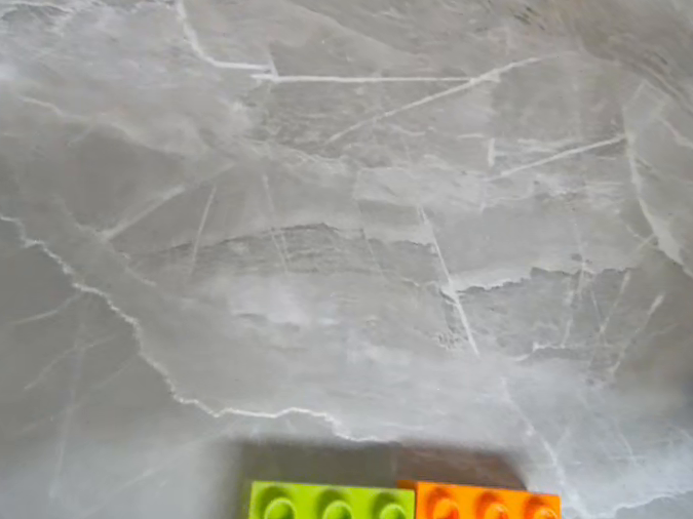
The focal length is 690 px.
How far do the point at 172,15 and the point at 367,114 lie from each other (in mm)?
74

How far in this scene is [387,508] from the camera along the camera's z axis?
0.657 ft

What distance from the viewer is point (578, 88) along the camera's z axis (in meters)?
0.277

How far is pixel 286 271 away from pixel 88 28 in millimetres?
98

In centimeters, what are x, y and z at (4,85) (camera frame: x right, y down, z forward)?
(-10.4, -5.1, 21.2)

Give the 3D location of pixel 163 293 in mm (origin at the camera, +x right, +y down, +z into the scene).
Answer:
(-55, 9, 215)

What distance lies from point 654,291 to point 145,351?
189mm

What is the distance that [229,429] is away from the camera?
213 mm

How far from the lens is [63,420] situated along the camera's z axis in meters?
0.201

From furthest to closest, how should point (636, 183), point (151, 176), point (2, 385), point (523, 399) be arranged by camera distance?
point (636, 183)
point (523, 399)
point (151, 176)
point (2, 385)

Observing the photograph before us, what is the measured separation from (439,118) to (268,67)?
6.6 cm

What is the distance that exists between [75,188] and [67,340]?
0.043 m

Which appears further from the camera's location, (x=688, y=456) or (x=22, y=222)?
(x=688, y=456)

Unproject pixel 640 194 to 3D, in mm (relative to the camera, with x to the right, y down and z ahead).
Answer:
(120, -26, 275)

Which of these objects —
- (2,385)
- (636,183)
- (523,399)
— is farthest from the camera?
(636,183)

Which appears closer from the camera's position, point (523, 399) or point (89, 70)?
point (89, 70)

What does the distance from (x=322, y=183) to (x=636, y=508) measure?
0.503ft

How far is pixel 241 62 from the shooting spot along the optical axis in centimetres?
23.6

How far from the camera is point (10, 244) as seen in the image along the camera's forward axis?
0.673ft

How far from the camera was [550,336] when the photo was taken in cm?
25.1

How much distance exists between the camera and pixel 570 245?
0.857ft

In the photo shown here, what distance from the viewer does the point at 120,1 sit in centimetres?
22.8

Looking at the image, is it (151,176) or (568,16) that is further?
(568,16)
